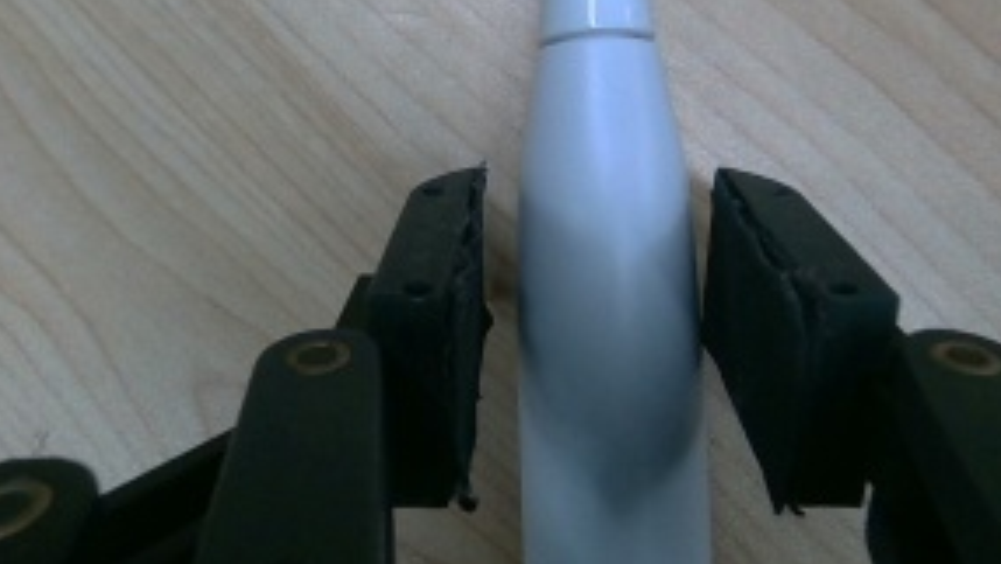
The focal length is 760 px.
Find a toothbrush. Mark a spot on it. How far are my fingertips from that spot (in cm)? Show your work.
Where the fingertips would meet: pixel (594, 226), depth ≈ 11.2 cm
Toothbrush: pixel (614, 495), depth ≈ 8.3 cm
Ahead = object depth − fingertip depth = 8.3 − 11.2 = -2.9 cm
Right of the fingertips ≈ 0.0 cm
Down from the fingertips ≈ 2.8 cm
Straight-line distance = √(ahead² + right² + down²) = √((-2.9)² + 0.0² + 2.8²) = 4.0 cm
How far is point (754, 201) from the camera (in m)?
0.084
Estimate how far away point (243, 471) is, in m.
0.054
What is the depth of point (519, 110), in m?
0.116
